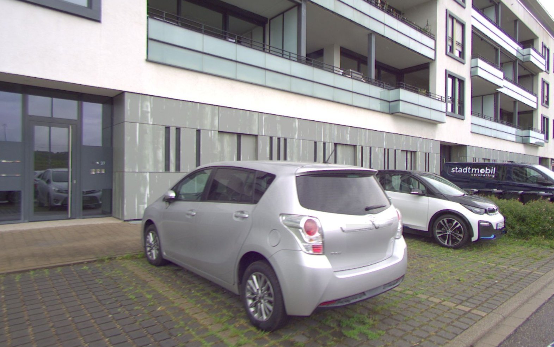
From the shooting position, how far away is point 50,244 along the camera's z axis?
6.67 metres

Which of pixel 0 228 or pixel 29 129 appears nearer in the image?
pixel 0 228

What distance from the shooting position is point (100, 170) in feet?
31.5

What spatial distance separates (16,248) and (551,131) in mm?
45768

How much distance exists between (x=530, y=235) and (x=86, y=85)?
36.0ft

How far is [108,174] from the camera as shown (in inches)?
384

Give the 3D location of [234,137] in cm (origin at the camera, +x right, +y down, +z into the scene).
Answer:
(-138, -112, 1138)

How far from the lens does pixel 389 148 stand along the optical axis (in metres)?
17.0

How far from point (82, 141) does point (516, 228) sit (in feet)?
36.3

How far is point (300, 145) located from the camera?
13119mm

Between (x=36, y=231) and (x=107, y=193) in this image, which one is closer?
(x=36, y=231)

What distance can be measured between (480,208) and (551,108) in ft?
130

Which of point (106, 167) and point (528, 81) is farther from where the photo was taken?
point (528, 81)

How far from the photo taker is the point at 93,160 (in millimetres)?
9479

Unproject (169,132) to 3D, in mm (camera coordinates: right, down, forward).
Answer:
(-3006, -1116, 9794)

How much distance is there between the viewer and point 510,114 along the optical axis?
120 feet

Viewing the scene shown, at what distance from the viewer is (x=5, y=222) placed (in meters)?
8.43

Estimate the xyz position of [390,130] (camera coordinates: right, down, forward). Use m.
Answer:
(5.50, -2.02, 16.98)

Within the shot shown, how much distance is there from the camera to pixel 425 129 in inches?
759

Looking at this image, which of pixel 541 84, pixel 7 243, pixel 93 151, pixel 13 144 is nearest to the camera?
pixel 7 243

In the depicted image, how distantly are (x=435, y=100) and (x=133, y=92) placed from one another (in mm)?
15825

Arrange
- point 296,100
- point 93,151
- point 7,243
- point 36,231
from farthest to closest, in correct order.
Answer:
point 296,100 > point 93,151 > point 36,231 > point 7,243

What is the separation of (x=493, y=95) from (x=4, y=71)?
31.3 meters
